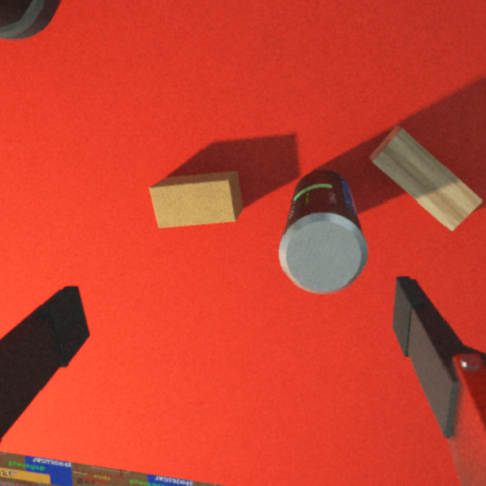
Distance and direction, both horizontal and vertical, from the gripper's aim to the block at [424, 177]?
Jog 0.127 metres to the right and 0.000 metres up.

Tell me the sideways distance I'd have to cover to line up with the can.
About 0.037 metres to the right.

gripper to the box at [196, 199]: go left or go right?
Pretty sure it's left.

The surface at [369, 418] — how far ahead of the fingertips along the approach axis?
Approximately 0.222 metres.

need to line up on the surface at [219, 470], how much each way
0.069 metres to the left and 0.360 metres down in the tool frame.

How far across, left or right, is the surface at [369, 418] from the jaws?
Roughly 0.103 metres to the right.

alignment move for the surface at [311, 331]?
Move the gripper 0.038 metres to the right and 0.164 metres down.

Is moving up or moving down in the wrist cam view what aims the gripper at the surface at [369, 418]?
Move the hand down.

